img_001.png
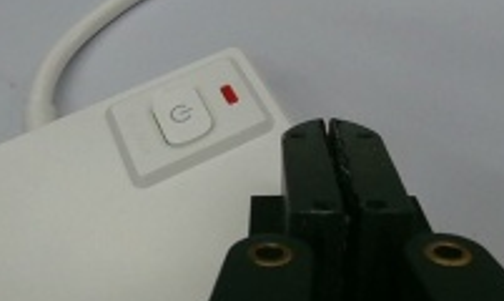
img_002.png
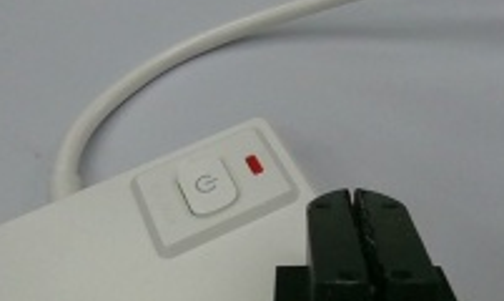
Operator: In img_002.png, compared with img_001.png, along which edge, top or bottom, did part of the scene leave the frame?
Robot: bottom
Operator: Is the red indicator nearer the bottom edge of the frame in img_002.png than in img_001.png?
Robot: yes
